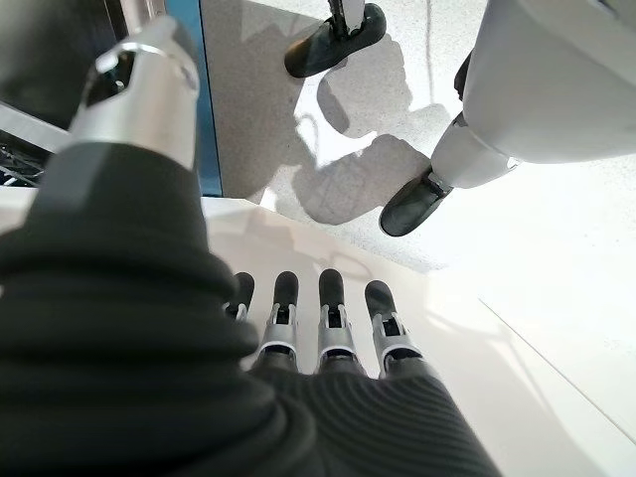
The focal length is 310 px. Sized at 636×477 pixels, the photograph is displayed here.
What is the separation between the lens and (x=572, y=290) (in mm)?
526

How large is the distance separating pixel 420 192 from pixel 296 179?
229 millimetres

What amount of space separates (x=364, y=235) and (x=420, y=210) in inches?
4.48

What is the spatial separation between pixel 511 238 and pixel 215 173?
0.501 metres

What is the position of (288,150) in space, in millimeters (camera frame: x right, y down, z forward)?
(-18, -138, 611)

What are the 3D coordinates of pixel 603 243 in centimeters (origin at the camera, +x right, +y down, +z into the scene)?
(49.2, 3.8, 51.4)

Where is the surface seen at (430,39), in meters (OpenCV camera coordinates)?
(0.229, -0.312, 0.548)

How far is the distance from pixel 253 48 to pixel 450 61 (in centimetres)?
36.0

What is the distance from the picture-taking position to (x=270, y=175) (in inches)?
24.49

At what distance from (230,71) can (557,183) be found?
62.0cm

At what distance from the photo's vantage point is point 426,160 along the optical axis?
56.0 centimetres

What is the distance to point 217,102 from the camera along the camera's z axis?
0.638 metres

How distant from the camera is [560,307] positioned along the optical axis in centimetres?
53.0

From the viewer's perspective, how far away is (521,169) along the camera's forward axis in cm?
53.3

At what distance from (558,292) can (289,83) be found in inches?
23.43

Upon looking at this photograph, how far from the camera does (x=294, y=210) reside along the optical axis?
61.6cm

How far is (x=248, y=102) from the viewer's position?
623mm

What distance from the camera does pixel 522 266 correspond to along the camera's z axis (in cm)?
54.0
